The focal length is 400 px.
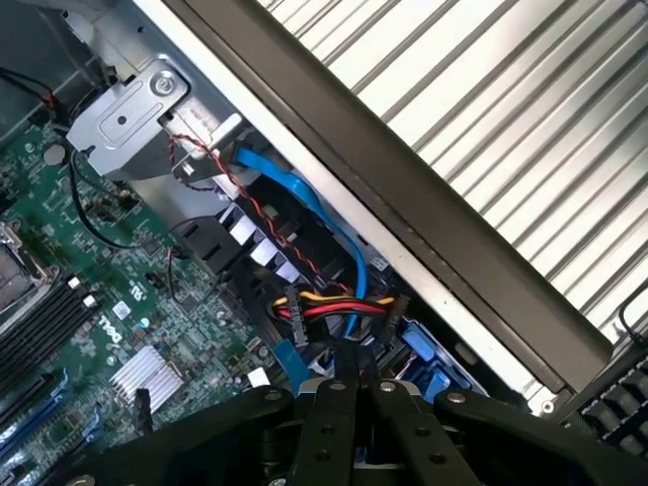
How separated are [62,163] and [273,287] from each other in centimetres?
28.8

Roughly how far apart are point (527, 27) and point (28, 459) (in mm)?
586

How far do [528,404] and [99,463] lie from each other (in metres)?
0.16

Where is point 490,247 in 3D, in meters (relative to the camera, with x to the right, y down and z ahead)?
(0.075, 0.000, 0.178)

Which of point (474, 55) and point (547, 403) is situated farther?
point (474, 55)

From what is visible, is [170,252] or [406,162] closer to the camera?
[406,162]

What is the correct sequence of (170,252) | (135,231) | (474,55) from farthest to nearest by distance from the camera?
1. (474,55)
2. (135,231)
3. (170,252)

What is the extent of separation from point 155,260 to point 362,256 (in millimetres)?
207

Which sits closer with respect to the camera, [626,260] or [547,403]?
[547,403]

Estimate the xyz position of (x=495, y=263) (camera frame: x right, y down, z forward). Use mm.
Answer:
(77, 7, 177)

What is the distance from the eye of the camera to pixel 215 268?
26.3 centimetres

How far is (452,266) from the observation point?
0.581 feet

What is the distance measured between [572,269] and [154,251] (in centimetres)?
36.8

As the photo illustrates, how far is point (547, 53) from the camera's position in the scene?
37.1 cm

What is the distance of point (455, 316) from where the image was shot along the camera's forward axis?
0.18 metres

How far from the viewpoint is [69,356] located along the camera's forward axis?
33.7 centimetres

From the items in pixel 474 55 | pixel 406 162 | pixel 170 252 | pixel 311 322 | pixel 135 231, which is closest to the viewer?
pixel 311 322

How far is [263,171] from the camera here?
0.668 feet

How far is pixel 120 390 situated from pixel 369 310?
0.26 metres

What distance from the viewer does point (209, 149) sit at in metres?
0.20

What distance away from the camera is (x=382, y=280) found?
8.26 inches

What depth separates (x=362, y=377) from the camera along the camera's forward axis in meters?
0.12

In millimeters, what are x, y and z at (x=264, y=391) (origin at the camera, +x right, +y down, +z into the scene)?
(-16, 38, 106)
